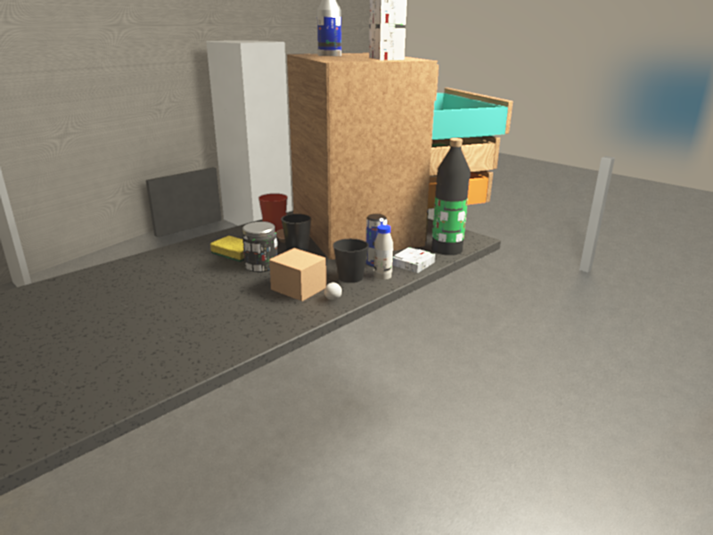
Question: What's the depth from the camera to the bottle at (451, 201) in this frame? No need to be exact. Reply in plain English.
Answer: In camera coordinates, the bottle at (451, 201) has a depth of 143 centimetres.

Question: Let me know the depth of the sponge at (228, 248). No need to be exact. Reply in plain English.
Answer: Measured from the camera, the sponge at (228, 248) is 145 centimetres away.

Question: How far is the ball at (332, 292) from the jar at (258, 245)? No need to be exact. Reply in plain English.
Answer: The Euclidean distance from the ball at (332, 292) to the jar at (258, 245) measures 25 centimetres.

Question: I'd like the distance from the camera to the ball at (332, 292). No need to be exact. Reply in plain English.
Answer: The camera sees the ball at (332, 292) at a depth of 122 centimetres.

